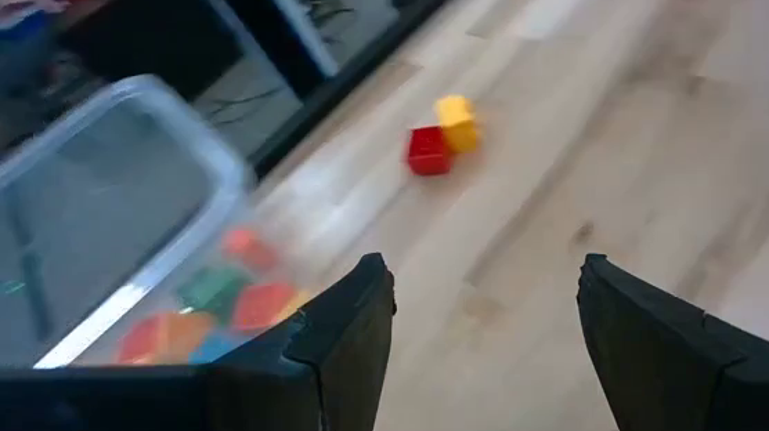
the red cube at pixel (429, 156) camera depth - 13.2in.
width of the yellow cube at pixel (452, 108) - 1.0in.
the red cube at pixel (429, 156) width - 1.3in.
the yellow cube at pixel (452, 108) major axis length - 1.8in.
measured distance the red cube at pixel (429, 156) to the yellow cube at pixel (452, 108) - 1.7in.
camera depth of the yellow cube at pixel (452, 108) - 13.5in.
